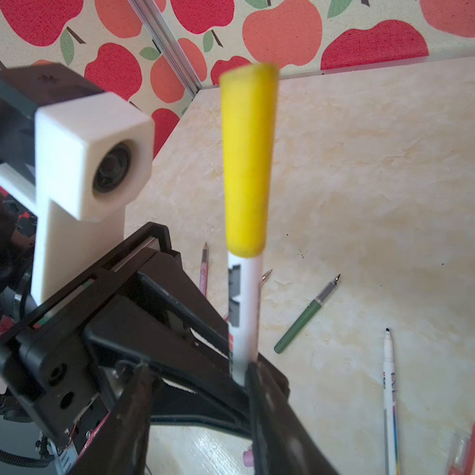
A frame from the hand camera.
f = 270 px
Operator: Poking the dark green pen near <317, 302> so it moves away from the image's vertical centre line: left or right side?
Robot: Left
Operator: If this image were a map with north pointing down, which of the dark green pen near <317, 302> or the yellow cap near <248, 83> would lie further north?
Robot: The dark green pen
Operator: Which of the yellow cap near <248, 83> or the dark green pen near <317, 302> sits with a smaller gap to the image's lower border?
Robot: The dark green pen
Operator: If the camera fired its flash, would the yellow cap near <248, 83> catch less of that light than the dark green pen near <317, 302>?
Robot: No
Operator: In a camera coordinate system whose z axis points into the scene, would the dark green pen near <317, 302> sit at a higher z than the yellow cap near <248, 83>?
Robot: Yes
